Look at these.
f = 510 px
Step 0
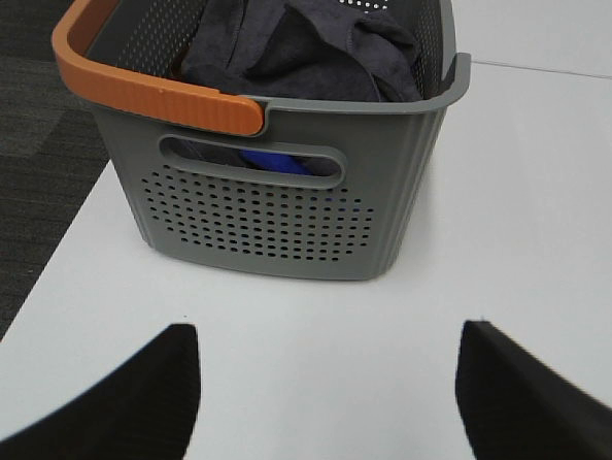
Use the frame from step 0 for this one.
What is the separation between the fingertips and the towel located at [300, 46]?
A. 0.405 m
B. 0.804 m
A
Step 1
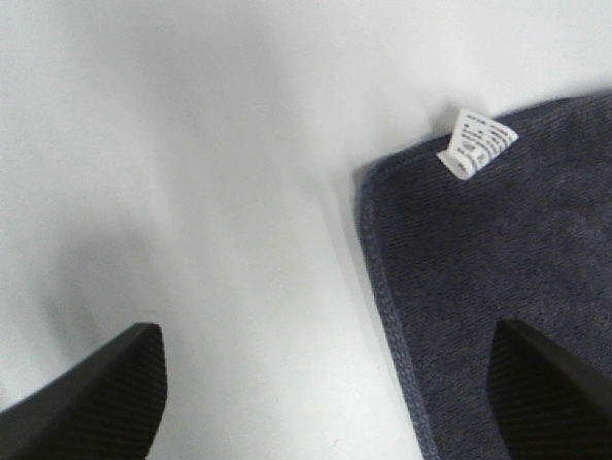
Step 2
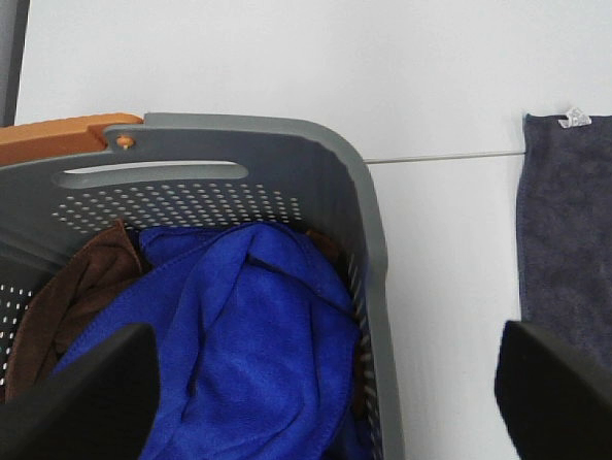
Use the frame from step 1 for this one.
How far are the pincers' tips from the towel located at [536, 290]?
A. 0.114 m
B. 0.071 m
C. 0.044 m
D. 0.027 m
A
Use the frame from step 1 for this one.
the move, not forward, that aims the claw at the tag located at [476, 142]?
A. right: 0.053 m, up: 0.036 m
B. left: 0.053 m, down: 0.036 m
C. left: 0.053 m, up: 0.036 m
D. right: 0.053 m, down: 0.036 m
A
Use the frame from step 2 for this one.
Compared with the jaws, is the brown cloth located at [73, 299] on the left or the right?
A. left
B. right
A
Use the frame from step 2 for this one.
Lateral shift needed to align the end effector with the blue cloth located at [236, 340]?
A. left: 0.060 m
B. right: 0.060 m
A
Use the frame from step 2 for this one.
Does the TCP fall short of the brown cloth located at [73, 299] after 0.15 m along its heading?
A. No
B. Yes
B
